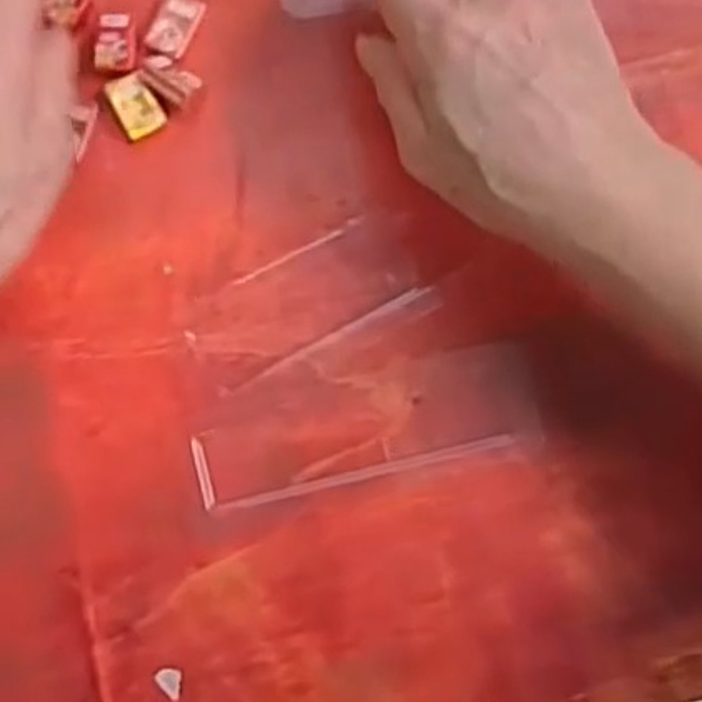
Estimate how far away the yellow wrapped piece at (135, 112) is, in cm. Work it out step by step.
Edges: (117, 78), (152, 137)
Real size: about 2.8 cm
Size in pixels = sqrt((152 - 117)^2 + (137 - 78)^2) = 69 px
Focal length: about 970 px
Distance = focal length * real size / size in pixels = 970 * 2.8 / 69 = 39.4 cm
